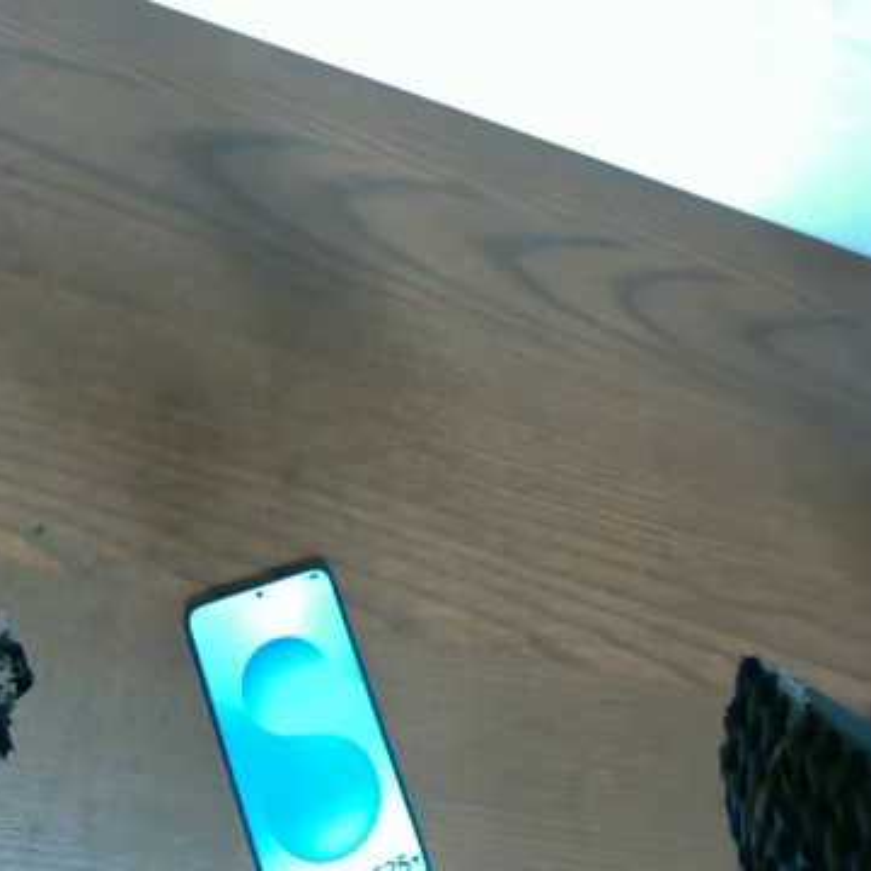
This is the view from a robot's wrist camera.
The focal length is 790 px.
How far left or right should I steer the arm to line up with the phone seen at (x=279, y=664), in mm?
Left: 45 mm.
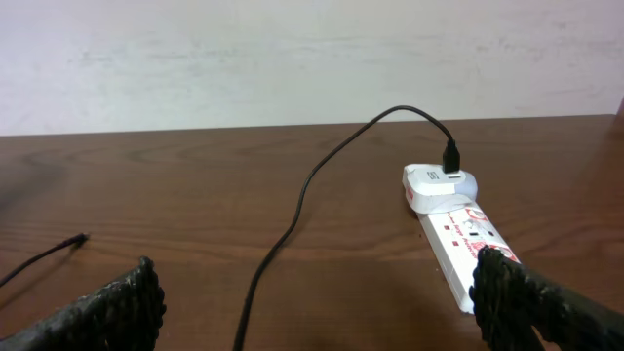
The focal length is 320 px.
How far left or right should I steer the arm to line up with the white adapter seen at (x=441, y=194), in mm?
Right: 133 mm.
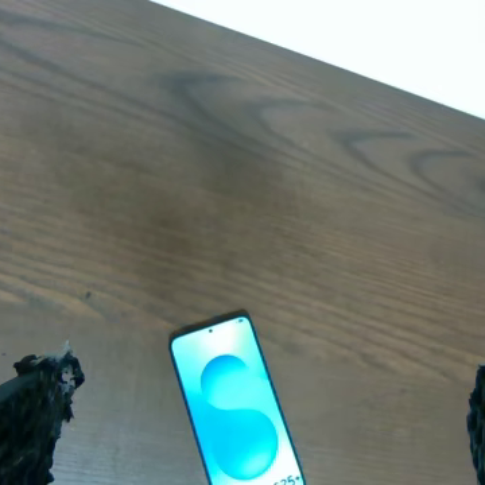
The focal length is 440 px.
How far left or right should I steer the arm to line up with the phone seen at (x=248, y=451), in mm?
Left: 21 mm.
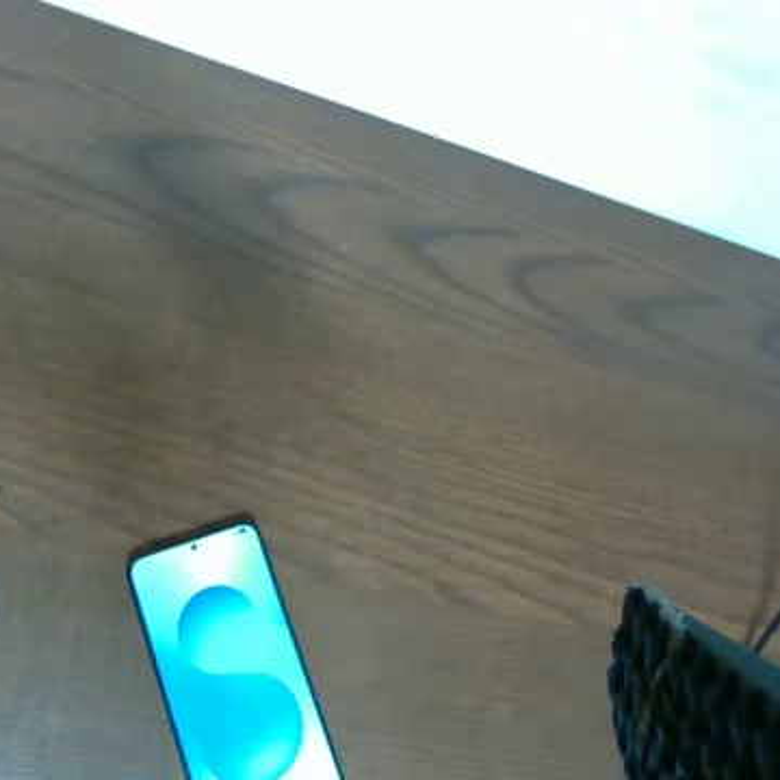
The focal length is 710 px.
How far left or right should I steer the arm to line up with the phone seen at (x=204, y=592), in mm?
Left: 51 mm.
